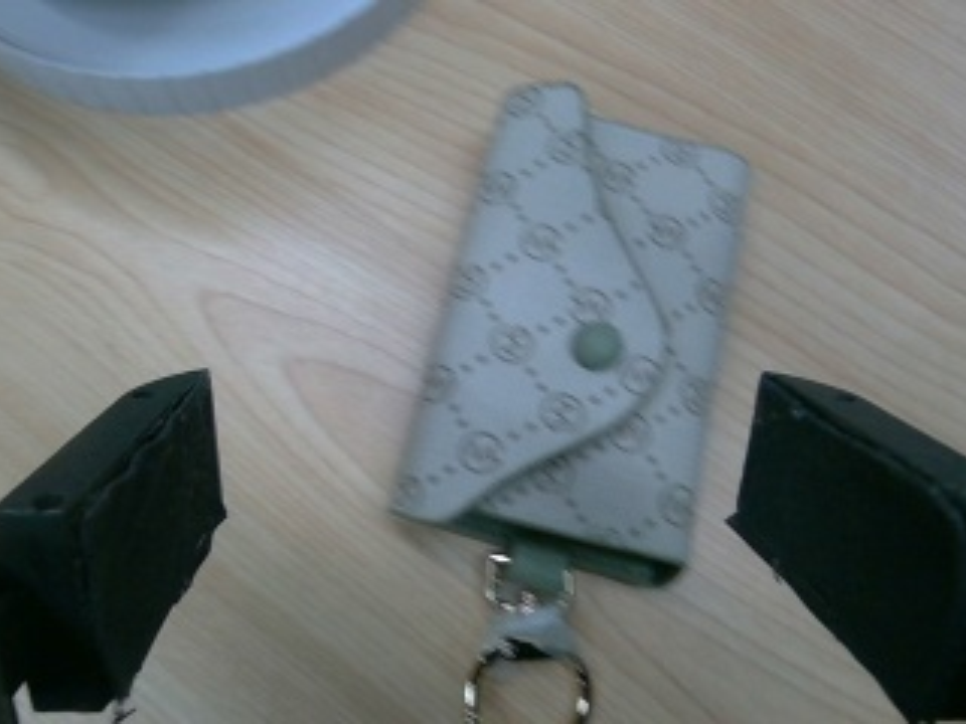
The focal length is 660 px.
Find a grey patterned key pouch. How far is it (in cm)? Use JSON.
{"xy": [547, 469], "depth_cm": 13.5}
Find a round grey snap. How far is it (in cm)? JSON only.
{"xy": [599, 339], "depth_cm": 13.6}
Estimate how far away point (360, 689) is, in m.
0.143
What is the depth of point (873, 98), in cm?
18.2
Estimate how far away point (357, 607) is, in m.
0.148
